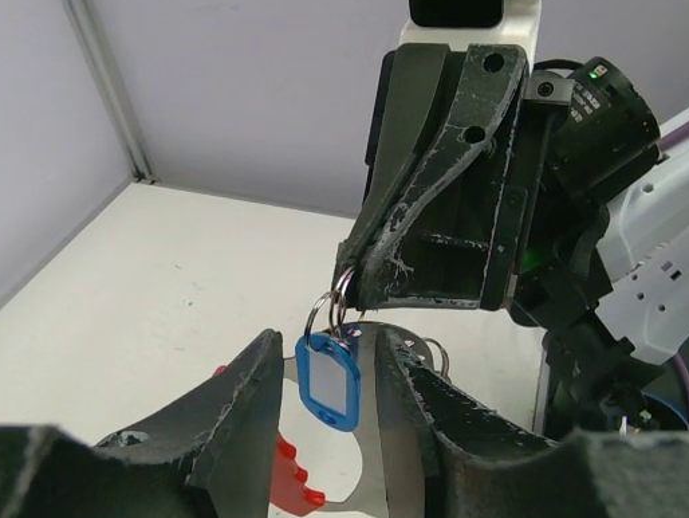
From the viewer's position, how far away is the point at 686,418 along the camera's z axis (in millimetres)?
532

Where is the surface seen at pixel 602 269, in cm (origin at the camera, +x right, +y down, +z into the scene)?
(15.8, 0.6, 32.4)

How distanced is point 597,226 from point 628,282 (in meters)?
0.17

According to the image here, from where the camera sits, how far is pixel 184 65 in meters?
0.79

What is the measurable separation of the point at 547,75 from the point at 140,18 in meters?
0.72

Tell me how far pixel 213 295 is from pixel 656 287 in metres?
0.51

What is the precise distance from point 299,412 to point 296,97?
0.44 metres

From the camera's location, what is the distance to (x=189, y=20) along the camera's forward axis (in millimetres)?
734

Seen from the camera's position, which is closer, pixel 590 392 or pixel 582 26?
pixel 590 392

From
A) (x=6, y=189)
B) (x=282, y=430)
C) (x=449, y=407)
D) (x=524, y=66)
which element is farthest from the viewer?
(x=6, y=189)

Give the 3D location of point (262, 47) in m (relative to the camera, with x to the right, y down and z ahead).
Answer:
(-0.113, -0.287, 0.720)

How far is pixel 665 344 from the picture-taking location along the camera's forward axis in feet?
1.36

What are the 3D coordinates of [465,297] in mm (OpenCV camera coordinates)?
(47, 15, 205)

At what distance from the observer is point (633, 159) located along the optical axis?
0.887 feet

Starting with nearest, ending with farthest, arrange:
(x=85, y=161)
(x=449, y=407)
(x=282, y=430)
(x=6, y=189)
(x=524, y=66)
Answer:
(x=449, y=407), (x=524, y=66), (x=282, y=430), (x=6, y=189), (x=85, y=161)

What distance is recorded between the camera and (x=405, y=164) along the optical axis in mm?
185

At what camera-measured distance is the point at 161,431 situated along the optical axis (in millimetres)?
75

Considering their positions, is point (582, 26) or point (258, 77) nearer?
point (582, 26)

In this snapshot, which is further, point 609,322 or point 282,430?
point 282,430

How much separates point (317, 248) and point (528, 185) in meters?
0.55

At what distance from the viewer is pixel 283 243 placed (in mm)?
769

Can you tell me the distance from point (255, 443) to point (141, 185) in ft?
2.92

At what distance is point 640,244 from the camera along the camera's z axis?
1.066ft
